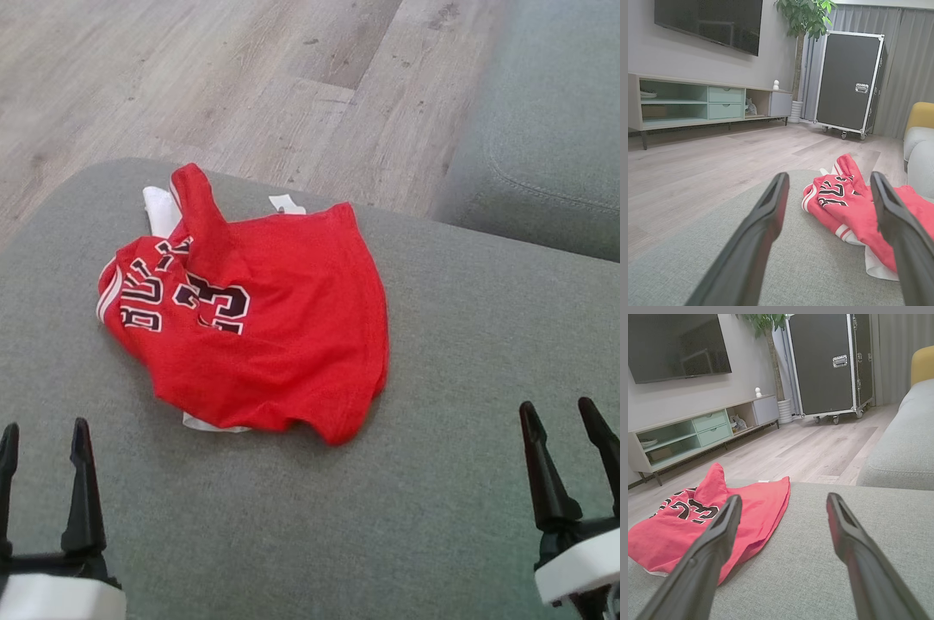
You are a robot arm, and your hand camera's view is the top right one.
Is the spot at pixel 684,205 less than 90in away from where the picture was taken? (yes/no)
yes

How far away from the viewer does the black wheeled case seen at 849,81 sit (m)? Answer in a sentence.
From where the picture was taken, the black wheeled case seen at 849,81 is about 2.513m away.

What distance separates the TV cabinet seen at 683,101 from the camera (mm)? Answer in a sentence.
The range from the camera to the TV cabinet seen at 683,101 is 1808mm.

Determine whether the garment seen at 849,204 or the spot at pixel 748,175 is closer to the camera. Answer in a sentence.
Depth-wise, of the garment seen at 849,204 and the spot at pixel 748,175, the nearer is the garment seen at 849,204.

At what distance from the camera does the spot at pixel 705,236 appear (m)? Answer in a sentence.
The distance from the camera to the spot at pixel 705,236 is 0.306m.

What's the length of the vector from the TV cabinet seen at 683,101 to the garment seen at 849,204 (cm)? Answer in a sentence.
The straight-line distance between the TV cabinet seen at 683,101 and the garment seen at 849,204 is 180.0cm.

